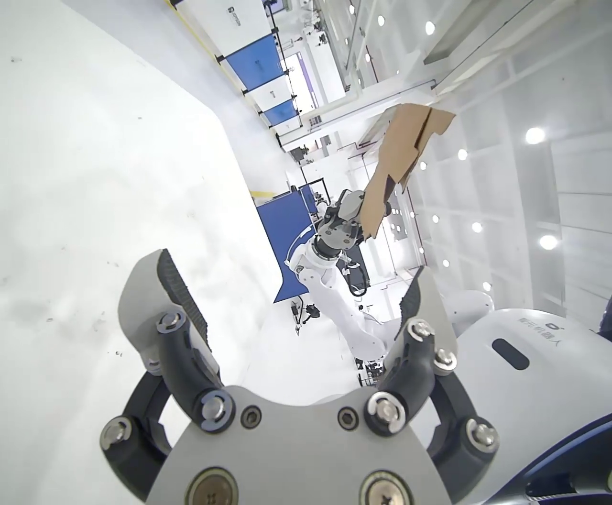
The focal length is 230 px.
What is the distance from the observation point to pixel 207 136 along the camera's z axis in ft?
1.929

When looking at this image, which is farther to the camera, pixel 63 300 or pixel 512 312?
pixel 512 312

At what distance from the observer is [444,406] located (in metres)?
0.076

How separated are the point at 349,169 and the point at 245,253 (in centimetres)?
761.4

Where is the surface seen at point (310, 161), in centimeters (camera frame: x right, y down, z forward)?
(41.8, -325.0, 757.4)

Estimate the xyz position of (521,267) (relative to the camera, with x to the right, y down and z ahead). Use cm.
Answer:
(487.6, 18.2, 471.0)

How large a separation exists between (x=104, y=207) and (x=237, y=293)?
0.920 feet

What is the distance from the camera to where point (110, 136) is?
0.282m

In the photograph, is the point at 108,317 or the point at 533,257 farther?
the point at 533,257

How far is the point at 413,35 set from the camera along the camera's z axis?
461.4 cm

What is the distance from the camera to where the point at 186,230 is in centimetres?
38.1

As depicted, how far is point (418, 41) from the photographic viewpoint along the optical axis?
180.08 inches

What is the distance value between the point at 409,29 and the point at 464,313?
273.45 inches

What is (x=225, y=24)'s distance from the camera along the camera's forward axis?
3.146 m

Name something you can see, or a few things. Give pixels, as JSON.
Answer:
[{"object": "carton", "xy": [397, 158]}]

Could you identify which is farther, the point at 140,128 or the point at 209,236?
the point at 209,236

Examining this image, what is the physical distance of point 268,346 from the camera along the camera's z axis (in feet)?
7.317

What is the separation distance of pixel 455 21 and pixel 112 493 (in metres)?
6.462
